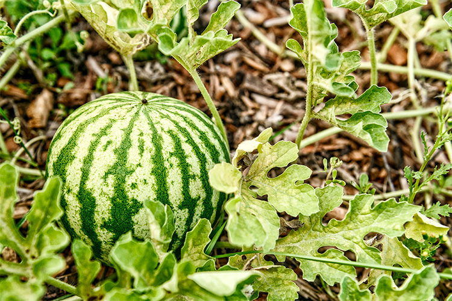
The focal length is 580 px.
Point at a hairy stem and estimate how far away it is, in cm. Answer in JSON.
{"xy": [208, 100], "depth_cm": 69.2}
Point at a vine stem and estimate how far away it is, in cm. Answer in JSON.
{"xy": [385, 115], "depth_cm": 86.4}
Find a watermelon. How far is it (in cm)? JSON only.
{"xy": [134, 167], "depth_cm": 60.6}
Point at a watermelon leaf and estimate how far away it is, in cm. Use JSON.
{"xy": [344, 232], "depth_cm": 62.5}
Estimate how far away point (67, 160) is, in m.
0.63
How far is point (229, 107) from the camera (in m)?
0.93
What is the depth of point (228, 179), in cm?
58.5
